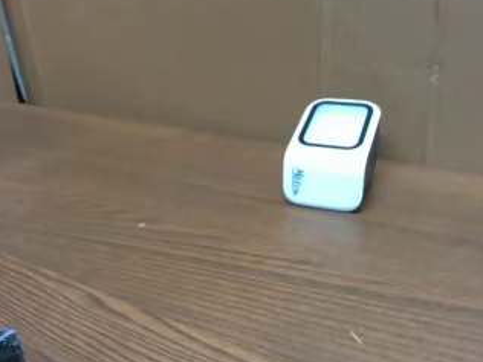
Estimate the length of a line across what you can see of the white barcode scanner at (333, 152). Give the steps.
Actual size ≈ 9.5 cm
Edge pixels: (287, 146), (375, 159)
Size in pixels = sqrt((375 - 287)^2 + (159 - 146)^2) = 89 px
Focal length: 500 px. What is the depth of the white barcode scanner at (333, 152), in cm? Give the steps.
Depth = focal length * actual size / size in pixels = 500 * 9.5 / 89 = 53.4 cm
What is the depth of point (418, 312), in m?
0.383
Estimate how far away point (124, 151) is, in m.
0.737
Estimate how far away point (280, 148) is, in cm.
71.0
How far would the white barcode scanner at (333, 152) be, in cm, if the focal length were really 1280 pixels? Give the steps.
Depth = focal length * actual size / size in pixels = 1280 * 9.5 / 89 = 136.6 cm
